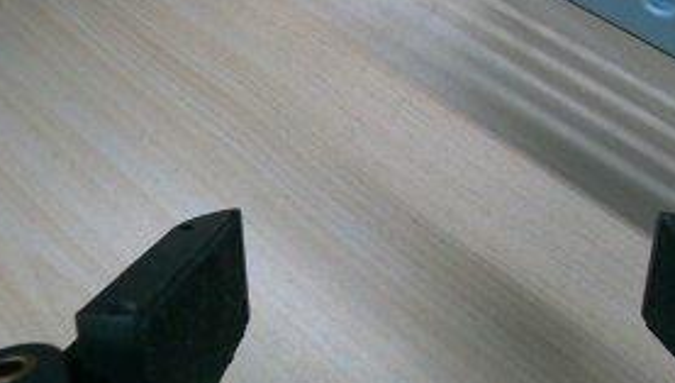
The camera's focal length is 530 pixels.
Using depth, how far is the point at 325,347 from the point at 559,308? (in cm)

Around 6.7 centimetres, point to point.

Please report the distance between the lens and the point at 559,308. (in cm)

Somewhere near 13.6 centimetres.

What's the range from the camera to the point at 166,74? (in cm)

Maybe 19.3 centimetres.

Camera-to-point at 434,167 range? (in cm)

It's 15.5 centimetres away.

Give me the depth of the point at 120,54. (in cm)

Roughly 20.1 centimetres.

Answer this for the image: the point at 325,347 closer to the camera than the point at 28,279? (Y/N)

Y

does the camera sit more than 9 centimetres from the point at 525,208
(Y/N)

Y

